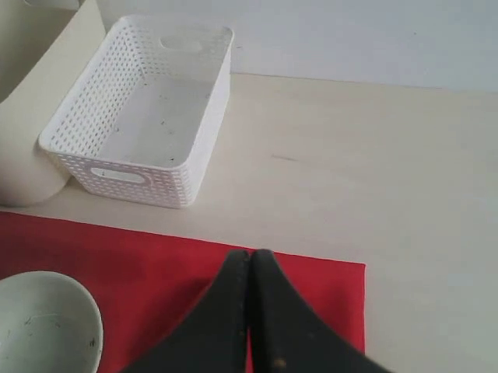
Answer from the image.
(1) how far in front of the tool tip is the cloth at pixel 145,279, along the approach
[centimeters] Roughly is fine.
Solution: 20 cm
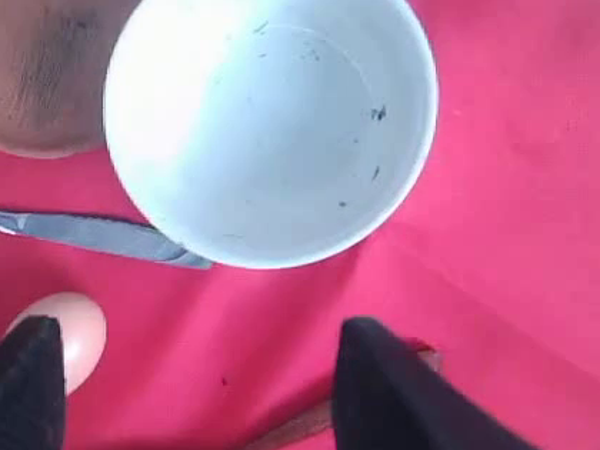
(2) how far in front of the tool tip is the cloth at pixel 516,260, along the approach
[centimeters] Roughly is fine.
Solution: 15 cm
